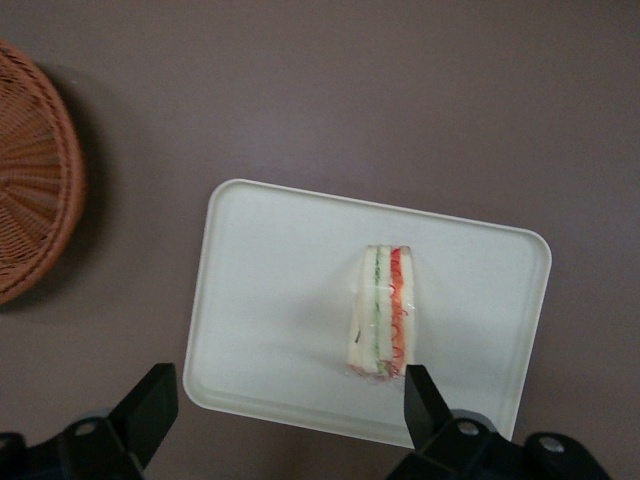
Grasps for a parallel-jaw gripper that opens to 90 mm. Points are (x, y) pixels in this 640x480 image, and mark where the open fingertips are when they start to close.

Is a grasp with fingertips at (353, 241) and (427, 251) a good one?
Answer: No

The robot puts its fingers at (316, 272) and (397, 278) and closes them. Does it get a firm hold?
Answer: No

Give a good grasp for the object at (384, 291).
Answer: [[346, 310], [420, 315]]

